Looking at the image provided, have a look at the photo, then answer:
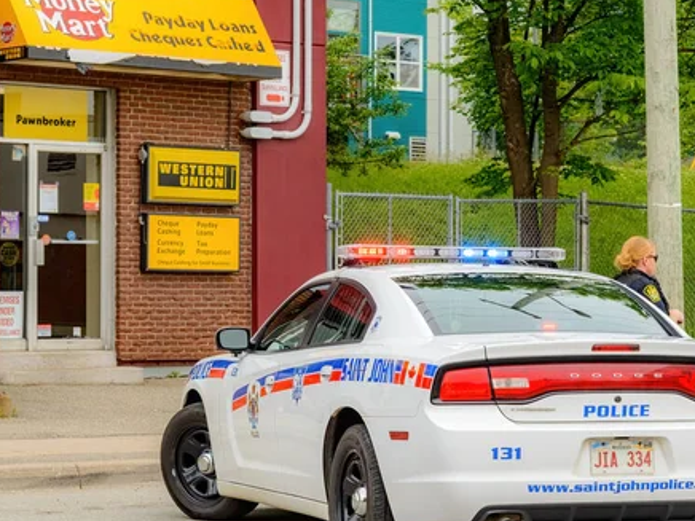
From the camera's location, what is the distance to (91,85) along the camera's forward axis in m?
19.2

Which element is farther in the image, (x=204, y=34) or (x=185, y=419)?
(x=204, y=34)

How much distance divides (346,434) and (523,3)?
1716cm

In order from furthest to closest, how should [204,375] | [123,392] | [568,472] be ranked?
[123,392], [204,375], [568,472]

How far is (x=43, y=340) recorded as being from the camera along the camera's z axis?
1923cm

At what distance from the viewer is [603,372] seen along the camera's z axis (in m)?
7.65

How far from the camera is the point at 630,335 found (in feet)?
27.0

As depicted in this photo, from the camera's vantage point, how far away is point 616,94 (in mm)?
23886

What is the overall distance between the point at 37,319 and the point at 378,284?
11.1 m

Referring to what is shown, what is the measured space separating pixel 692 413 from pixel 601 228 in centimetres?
2704

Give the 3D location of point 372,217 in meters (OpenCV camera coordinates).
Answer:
(0.34, -0.59, 23.50)

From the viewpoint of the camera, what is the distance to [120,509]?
11.1 m

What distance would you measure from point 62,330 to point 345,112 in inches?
641

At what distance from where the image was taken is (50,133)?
19.2 metres

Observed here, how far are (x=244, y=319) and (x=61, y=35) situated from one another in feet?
13.5

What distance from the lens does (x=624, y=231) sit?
1355 inches

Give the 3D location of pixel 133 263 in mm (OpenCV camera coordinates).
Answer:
(-2418, 36, 19476)

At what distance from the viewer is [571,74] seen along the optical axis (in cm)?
2324

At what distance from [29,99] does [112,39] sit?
1330mm

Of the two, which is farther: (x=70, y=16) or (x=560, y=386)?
(x=70, y=16)

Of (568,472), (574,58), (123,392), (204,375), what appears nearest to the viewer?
(568,472)

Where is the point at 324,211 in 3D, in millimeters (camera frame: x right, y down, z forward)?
(-273, -584, 20386)

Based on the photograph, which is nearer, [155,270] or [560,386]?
[560,386]
